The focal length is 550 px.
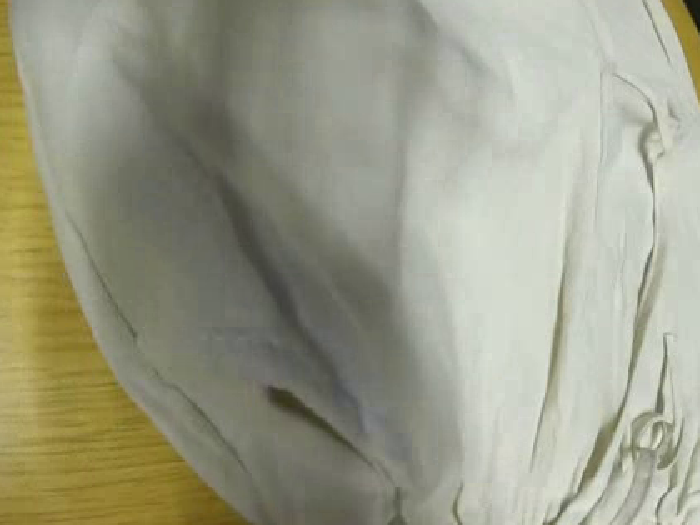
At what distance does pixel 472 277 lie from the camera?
6.32 inches

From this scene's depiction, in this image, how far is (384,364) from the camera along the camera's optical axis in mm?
134

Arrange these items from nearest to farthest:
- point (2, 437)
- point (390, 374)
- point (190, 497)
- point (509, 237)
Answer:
point (2, 437) → point (190, 497) → point (390, 374) → point (509, 237)

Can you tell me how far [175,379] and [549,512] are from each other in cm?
14.7

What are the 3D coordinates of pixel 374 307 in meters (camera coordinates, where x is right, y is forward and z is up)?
(0.006, 0.136, -0.013)

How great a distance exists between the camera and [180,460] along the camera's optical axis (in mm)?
115

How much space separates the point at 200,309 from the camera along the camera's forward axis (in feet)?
0.373

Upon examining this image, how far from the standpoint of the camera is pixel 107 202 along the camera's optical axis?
4.28 inches

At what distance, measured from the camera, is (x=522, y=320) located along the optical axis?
171mm

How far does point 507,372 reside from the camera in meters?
0.164

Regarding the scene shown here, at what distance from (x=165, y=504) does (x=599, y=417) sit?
0.548 feet

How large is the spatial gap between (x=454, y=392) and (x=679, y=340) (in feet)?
0.562

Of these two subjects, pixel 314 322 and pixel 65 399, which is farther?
pixel 314 322

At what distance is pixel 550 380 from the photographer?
6.99 inches

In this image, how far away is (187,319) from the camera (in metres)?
0.112

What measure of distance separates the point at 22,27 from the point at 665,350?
0.294 metres

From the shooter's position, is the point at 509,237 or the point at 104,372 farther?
the point at 509,237

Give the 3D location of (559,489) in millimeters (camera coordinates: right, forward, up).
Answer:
(79, 171, -93)

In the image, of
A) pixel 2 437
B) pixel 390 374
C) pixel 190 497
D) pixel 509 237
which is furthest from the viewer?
pixel 509 237

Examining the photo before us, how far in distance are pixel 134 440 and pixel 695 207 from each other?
327 mm

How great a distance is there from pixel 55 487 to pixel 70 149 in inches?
3.40

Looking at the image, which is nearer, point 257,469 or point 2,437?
point 2,437

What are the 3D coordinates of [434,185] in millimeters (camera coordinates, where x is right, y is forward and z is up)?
(25, 157, 26)
